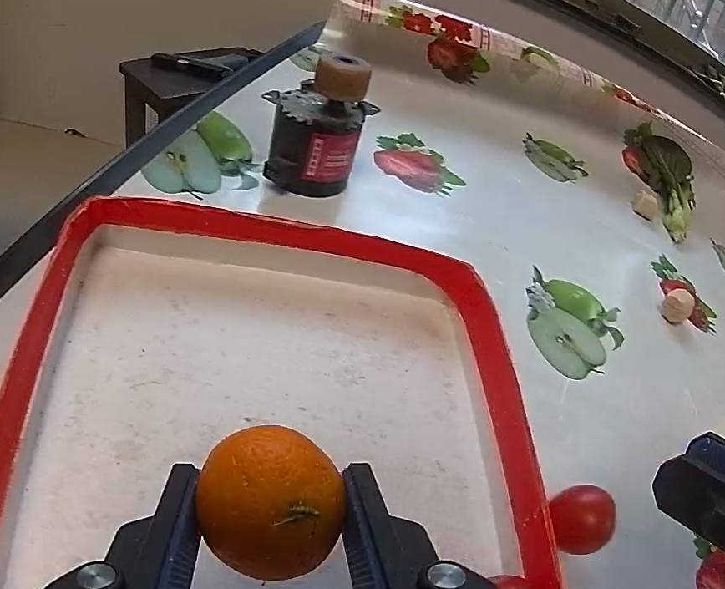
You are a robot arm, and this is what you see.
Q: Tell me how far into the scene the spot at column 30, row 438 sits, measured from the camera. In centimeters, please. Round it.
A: 16 cm.
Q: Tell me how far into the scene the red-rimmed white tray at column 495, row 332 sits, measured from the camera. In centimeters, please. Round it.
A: 25 cm.
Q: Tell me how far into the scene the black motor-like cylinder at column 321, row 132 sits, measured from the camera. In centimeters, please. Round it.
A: 30 cm.
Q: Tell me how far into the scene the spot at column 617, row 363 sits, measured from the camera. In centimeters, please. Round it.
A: 31 cm.
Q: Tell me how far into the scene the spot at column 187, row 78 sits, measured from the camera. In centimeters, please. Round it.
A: 106 cm.
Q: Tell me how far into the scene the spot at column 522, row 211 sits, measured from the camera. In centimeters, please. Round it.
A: 40 cm.
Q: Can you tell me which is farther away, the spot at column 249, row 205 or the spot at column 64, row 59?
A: The spot at column 64, row 59 is the farther one.
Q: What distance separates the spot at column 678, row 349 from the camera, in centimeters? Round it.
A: Maybe 34 cm.
